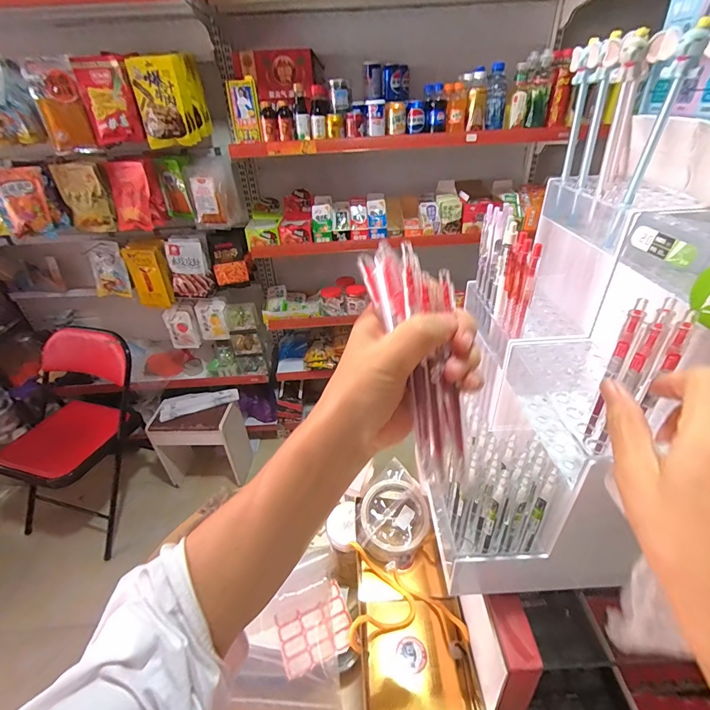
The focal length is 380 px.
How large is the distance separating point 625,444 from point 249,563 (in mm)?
248

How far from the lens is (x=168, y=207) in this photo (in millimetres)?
1397

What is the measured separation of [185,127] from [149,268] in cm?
52.0

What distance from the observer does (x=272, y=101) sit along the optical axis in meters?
1.267

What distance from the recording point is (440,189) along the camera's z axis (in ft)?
4.715

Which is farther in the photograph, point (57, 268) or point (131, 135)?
point (57, 268)

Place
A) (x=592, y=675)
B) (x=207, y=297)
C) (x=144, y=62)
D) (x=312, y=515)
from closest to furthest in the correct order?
(x=312, y=515), (x=592, y=675), (x=144, y=62), (x=207, y=297)

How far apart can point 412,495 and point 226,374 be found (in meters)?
1.331

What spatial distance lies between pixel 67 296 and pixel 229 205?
87.6cm

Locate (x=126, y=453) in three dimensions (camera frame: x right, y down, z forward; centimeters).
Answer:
(-99.2, 42.7, 165.6)

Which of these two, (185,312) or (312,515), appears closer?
(312,515)

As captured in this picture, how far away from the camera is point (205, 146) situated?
1437 millimetres

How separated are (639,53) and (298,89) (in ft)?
3.834

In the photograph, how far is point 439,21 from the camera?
1427 millimetres

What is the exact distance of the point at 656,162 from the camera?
0.362 metres

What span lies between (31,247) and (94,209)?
0.346 metres

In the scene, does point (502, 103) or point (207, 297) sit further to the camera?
point (207, 297)

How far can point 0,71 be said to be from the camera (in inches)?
46.09

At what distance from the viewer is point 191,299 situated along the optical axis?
1542mm

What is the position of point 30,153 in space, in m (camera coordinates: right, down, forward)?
(-1.146, -0.713, 1.341)

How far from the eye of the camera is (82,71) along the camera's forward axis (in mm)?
1130

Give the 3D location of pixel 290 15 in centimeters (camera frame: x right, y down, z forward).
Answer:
(-20.1, -107.2, 119.0)

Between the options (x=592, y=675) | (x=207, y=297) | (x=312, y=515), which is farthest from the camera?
(x=207, y=297)
